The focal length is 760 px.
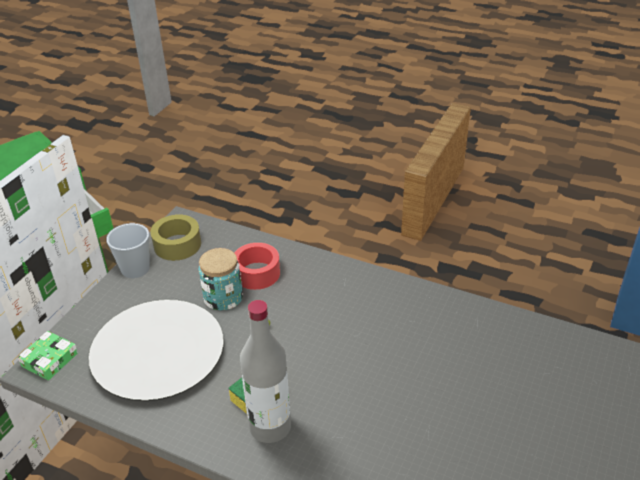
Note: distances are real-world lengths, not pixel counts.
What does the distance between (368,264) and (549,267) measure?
1293 mm

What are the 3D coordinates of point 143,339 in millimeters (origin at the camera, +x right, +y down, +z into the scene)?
(-357, 202, 1534)

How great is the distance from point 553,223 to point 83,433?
1.88 metres

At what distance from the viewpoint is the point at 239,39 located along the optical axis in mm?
4302

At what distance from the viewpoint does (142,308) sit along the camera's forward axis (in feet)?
5.19

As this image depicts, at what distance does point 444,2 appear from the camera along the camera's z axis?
15.213 feet

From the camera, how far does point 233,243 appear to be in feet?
5.80

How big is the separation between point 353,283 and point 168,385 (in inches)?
18.06

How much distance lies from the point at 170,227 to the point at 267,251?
0.849ft

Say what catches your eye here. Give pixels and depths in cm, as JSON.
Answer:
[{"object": "box", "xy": [48, 355], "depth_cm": 147.4}, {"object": "bottle", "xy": [265, 379], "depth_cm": 123.1}]

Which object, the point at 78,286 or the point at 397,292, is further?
the point at 78,286

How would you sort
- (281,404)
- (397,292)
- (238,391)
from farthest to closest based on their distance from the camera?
1. (397,292)
2. (238,391)
3. (281,404)

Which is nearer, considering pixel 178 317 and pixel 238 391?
pixel 238 391

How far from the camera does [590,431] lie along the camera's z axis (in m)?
1.34

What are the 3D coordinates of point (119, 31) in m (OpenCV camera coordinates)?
(-1.171, -1.217, 4.422)

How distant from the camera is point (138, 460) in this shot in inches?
85.62

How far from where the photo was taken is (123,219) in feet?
9.99

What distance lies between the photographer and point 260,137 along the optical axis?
349.5cm
